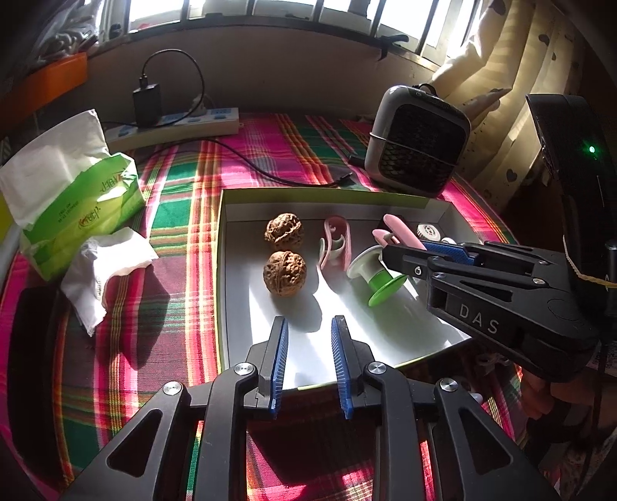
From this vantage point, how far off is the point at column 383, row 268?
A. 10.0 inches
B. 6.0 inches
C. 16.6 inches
B. 6.0 inches
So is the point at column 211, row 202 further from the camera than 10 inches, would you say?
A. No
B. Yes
A. No
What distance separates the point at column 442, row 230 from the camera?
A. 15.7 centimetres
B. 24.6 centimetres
B. 24.6 centimetres
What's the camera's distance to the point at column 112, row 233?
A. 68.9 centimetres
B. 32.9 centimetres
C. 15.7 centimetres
C. 15.7 centimetres
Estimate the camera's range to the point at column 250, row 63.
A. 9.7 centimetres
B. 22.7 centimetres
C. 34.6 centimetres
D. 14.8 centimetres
C. 34.6 centimetres
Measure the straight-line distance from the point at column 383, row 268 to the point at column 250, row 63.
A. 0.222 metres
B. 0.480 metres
B. 0.480 metres
